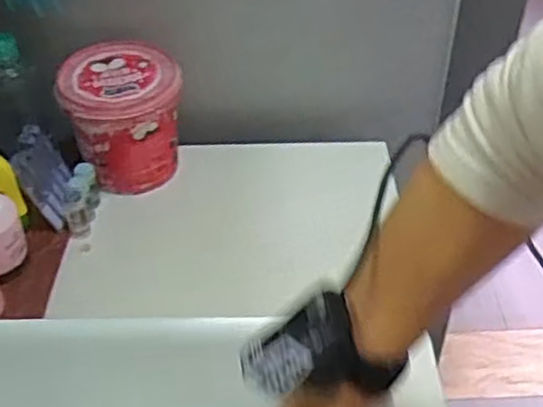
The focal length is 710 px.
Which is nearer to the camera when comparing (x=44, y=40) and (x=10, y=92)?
(x=10, y=92)

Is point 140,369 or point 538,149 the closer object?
point 538,149

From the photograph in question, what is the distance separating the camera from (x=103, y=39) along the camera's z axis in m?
0.828

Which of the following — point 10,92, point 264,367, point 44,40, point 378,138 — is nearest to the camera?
point 264,367

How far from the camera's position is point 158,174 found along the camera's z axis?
81.2cm

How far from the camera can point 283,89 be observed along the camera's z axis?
89.4 cm

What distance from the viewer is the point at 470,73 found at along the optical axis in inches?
35.01

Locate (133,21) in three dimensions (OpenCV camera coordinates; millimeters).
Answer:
(-160, -211, 817)

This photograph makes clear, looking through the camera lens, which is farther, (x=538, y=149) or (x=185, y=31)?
(x=185, y=31)

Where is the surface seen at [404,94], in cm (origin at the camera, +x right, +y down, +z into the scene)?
(16.9, -13.8, 89.4)

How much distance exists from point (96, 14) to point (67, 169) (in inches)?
7.16

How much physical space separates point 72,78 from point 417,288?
0.520 meters

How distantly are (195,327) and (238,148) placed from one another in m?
0.403

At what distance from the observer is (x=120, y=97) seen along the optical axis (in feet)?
2.450

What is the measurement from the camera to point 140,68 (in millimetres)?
781

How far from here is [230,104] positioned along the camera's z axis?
0.901 meters

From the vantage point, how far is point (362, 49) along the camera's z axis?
862mm

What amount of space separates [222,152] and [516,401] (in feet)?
2.863

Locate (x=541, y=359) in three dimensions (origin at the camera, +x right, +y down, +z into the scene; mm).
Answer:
(557, 322, 1453)

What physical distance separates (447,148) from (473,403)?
1155 mm

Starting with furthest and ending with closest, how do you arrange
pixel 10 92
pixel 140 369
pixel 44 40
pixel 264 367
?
pixel 44 40 > pixel 10 92 > pixel 140 369 > pixel 264 367

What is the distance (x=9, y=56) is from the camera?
72.5 cm

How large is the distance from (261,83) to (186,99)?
0.318 ft
